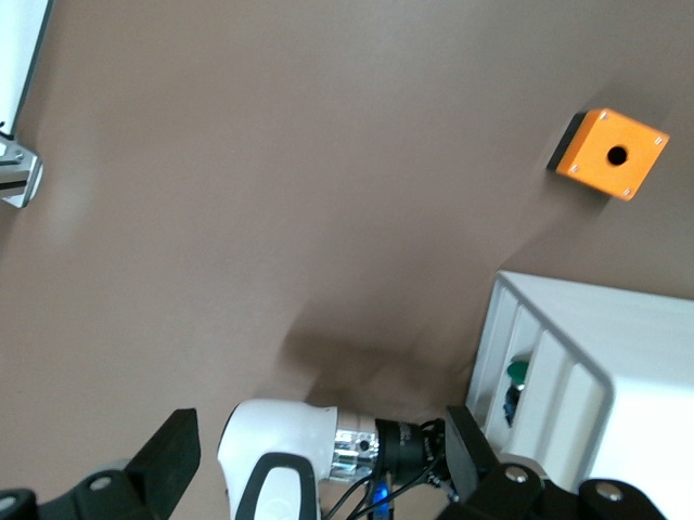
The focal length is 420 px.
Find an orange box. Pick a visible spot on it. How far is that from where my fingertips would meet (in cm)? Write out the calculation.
Where the fingertips would meet: at (321, 414), depth ≈ 16.4 cm
Orange box: at (613, 151), depth ≈ 44.5 cm
Ahead = object depth - fingertip depth = 44.5 - 16.4 = 28.1 cm
Right of the fingertips ≈ 29.3 cm
Down from the fingertips ≈ -17.8 cm
Straight-line distance = √(ahead² + right² + down²) = √(28.1² + 29.3² + (-17.8)²) = 44.3 cm
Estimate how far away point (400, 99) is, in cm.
49.4
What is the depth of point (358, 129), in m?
0.508
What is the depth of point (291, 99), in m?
0.503
